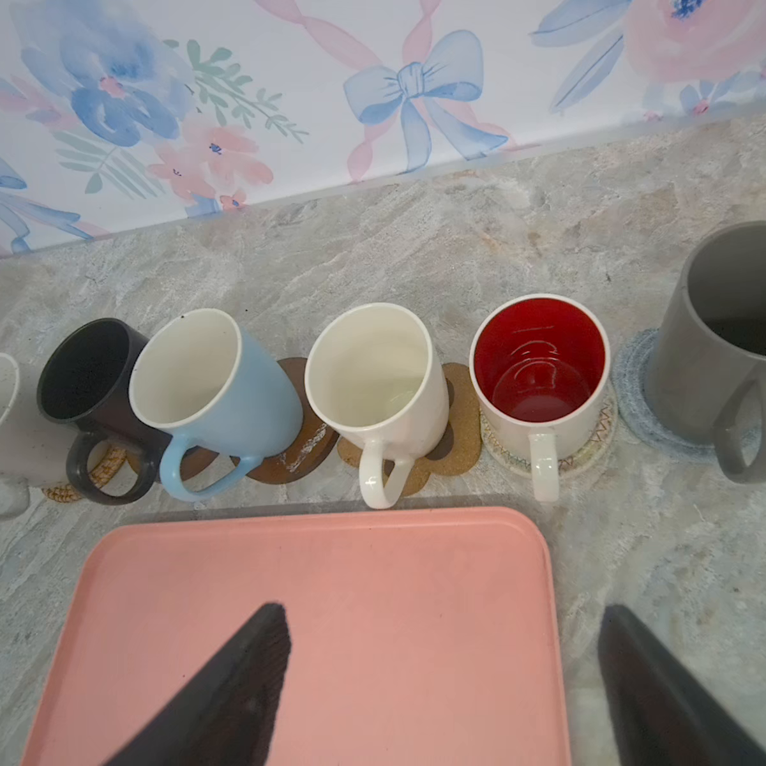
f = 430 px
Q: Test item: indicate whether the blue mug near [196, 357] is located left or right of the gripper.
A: It's left for the blue mug near [196, 357].
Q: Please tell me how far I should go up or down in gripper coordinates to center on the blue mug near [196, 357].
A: The up/down move of the end effector in its own frame that lines it up with the blue mug near [196, 357] is 43 mm down.
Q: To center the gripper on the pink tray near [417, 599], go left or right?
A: The pink tray near [417, 599]? left.
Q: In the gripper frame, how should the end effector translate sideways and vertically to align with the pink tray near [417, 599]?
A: The gripper should go 23 mm left and 175 mm down.
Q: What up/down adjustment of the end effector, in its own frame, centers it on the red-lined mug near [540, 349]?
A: The gripper should go 31 mm down.
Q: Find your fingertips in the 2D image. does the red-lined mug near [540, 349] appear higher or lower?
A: In the 2D image, the red-lined mug near [540, 349] appears higher than the fingertips.
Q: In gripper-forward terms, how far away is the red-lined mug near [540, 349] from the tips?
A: It's 228 mm.
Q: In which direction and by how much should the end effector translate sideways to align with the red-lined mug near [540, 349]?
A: Just about 65 mm right.
